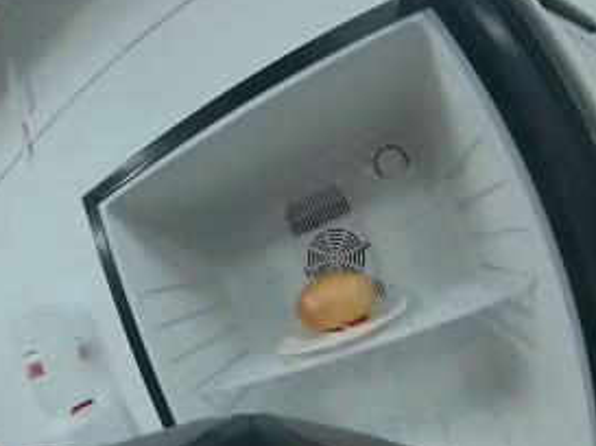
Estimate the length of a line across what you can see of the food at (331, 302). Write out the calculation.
Actual span ≈ 8.3 cm
Opposite edges: (298, 302), (374, 302)
Span in pixels = 374 − 298 = 76 px
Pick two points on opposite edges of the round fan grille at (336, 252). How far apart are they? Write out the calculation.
Actual span ≈ 8.2 cm
Opposite edges: (306, 252), (365, 252)
Span in pixels = 365 − 306 = 59 px
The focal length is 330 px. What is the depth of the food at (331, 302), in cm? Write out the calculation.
Depth = focal length × actual span / span in pixels = 330 × 8.3 / 76 = 36.0 cm
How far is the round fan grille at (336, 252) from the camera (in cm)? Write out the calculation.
Depth = focal length × actual span / span in pixels = 330 × 8.2 / 59 = 45.9 cm
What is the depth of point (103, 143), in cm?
121.8
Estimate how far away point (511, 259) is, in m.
0.265
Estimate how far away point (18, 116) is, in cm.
142.0
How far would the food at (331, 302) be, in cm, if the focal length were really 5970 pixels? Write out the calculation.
Depth = focal length × actual span / span in pixels = 5970 × 8.3 / 76 = 652.0 cm
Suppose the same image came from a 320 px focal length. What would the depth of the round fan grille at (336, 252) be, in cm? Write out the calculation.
Depth = focal length × actual span / span in pixels = 320 × 8.2 / 59 = 44.5 cm
